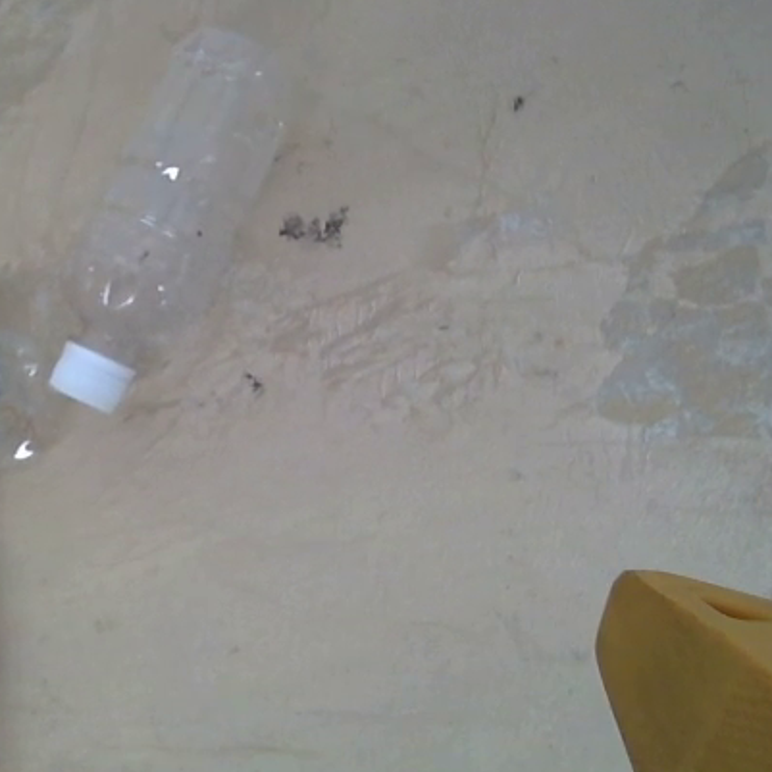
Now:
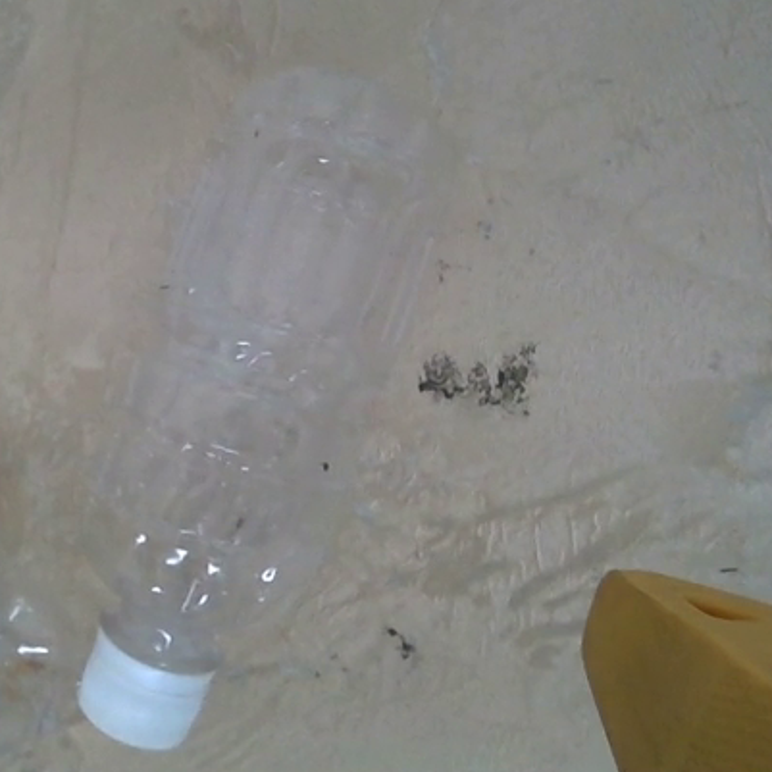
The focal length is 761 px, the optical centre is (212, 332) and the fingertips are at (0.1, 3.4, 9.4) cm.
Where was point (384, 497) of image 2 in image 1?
[252, 298]
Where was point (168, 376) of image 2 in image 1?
[119, 181]
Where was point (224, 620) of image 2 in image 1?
[142, 325]
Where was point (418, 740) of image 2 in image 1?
[258, 438]
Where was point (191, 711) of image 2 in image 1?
[121, 390]
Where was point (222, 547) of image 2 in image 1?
[140, 269]
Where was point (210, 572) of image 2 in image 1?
[133, 285]
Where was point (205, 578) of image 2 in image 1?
[130, 289]
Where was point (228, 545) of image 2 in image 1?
[143, 268]
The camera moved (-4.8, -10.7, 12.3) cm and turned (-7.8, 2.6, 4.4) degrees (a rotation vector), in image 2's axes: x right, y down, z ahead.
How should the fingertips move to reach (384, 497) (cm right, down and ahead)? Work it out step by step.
In image 1: (252, 298)
Lens distortion: small
Without the rotation = (252, 298) rotated by (7.8, -2.6, -4.4) degrees = (211, 191)
Shift in y = 191 − 497 = -306 px
Pixels from centre = 191 − 332 = -141 px
Depth = (focal length × move down − pixels from centre × move ahead) / shift = (761 × (-10.7) − (-141) × 12.3) / (-306) = (-8142.7 − (-1734.3)) / (-306) = -6408.4 / (-306) = 20.9 cm
Right of the camera = (x − centre x) × depth / focal length = (384 − 212) × 20.9 / 761 = 4.7 cm
Down from the camera = (y − centre y) × depth / focal length = (497 − 332) × 20.9 / 761 = 4.5 cm
Offset = (right, down, depth) − fingertips = (4.7, 4.5, 20.9) − (0.1, 3.4, 9.4) = (4.6, 1.1, 11.5) cm
Between the fingers? no
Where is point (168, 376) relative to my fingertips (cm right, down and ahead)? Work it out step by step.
In image 1: (119, 181)
Lens distortion: small
Without the rotation = (119, 181) rotated by (7.8, -2.6, -4.4) degrees = (64, 78)
Shift in y = 78 − 376 = -298 px
Pixels from centre = 78 − 332 = -254 px
Depth = (focal length × move down − pixels from centre × move ahead) / shift = (761 × (-10.7) − (-254) × 12.3) / (-298) = (-8142.7 − (-3124.2)) / (-298) = -5018.5 / (-298) = 16.8 cm
Right of the camera = (x − centre x) × depth / focal length = (168 − 212) × 16.8 / 761 = -1.0 cm
Down from the camera = (y − centre y) × depth / focal length = (376 − 332) × 16.8 / 761 = 1.0 cm
Offset = (right, down, depth) − fingertips = (-1.0, 1.0, 16.8) − (0.1, 3.4, 9.4) = (-1.1, -2.4, 7.4) cm
Between the fingers? no
